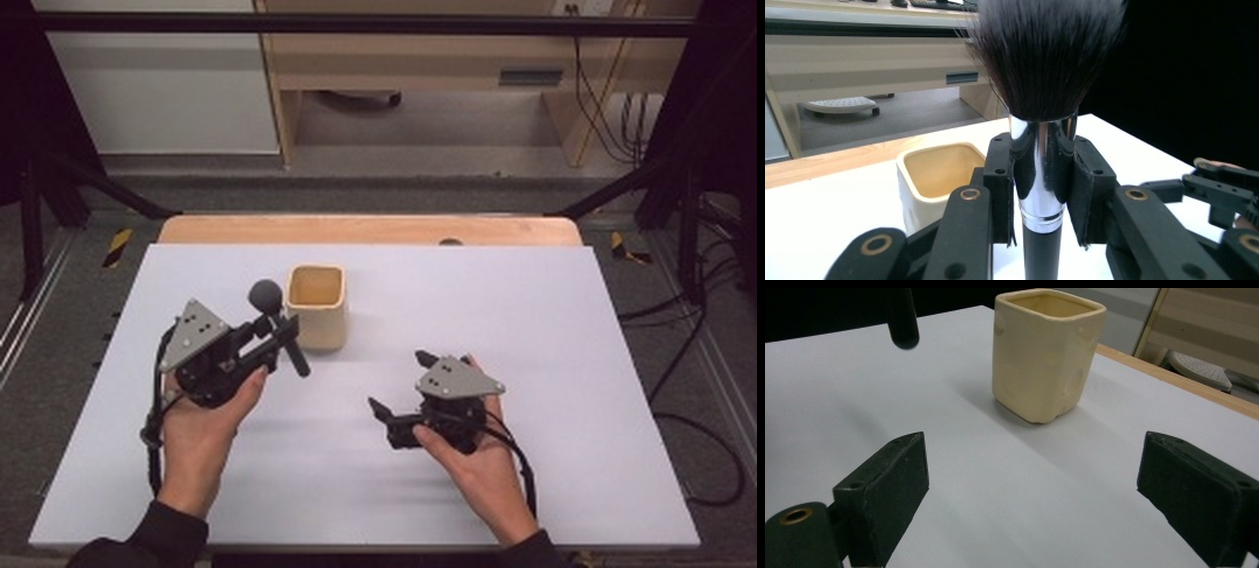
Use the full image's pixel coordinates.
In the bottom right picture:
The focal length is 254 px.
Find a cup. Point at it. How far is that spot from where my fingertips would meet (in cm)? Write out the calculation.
Where the fingertips would meet: pixel (1031, 442), depth ≈ 11.2 cm
Cup: pixel (1045, 352), depth ≈ 20.6 cm
Forward = object depth - fingertip depth = 20.6 - 11.2 = 9.4 cm
Right of the fingertips ≈ 1.9 cm
Down from the fingertips ≈ -6.8 cm
Straight-line distance = √(forward² + right² + down²) = √(9.4² + 1.9² + (-6.8)²) = 11.8 cm
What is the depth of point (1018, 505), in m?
0.191
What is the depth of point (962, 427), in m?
0.253
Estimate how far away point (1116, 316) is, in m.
1.339
